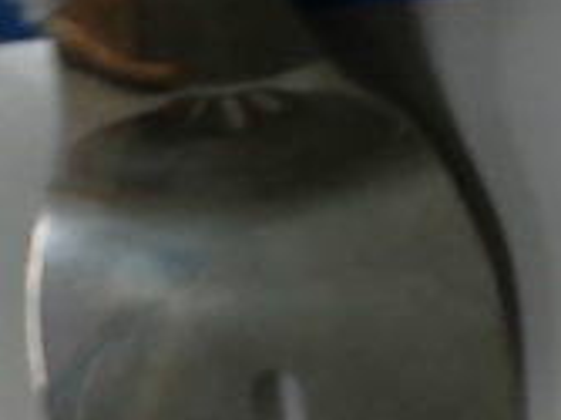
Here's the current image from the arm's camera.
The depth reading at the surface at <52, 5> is 2.5 in.
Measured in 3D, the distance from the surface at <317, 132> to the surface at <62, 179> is 0.9 in.
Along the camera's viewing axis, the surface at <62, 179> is 3.4 in out.
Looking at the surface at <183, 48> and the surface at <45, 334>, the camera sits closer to the surface at <183, 48>.
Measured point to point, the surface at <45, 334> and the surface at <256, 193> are 1.0 in apart.
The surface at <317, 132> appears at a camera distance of 3.2 in.
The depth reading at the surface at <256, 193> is 3.4 in.
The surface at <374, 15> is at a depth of 3.4 in.
